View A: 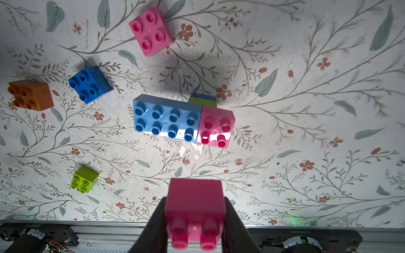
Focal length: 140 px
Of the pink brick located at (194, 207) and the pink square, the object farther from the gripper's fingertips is the pink square.
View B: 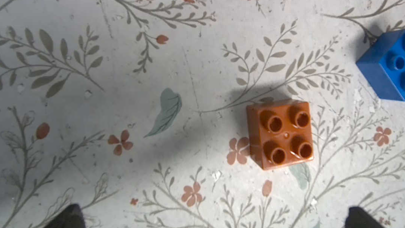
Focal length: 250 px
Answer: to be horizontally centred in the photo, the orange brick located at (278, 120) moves left.
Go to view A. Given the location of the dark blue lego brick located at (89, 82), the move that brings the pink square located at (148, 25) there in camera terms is 8.0cm to the left, 4.4cm down and 3.0cm forward.
